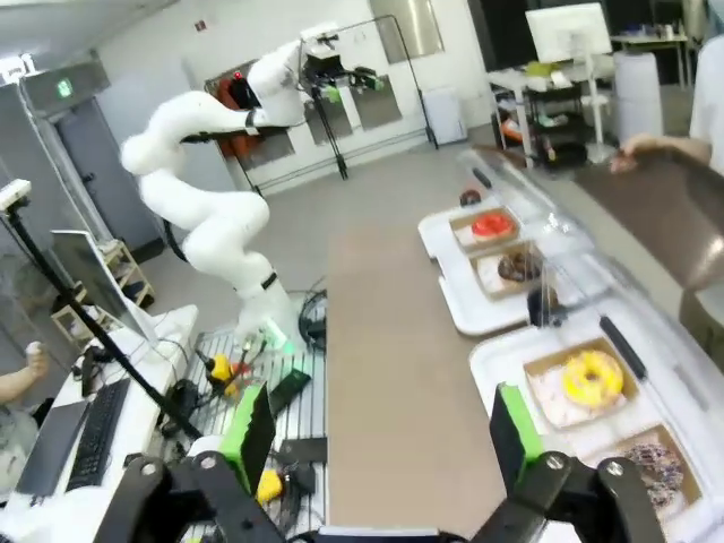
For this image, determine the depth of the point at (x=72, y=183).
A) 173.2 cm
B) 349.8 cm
B) 349.8 cm
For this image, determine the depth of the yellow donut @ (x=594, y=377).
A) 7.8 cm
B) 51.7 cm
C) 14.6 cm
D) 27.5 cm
B) 51.7 cm
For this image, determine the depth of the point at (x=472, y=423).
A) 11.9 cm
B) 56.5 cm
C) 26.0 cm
B) 56.5 cm
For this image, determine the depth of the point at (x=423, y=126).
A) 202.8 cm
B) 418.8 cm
B) 418.8 cm
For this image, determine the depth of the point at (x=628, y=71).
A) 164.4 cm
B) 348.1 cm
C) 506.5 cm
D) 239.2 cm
D) 239.2 cm
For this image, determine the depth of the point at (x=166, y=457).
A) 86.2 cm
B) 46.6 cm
A) 86.2 cm
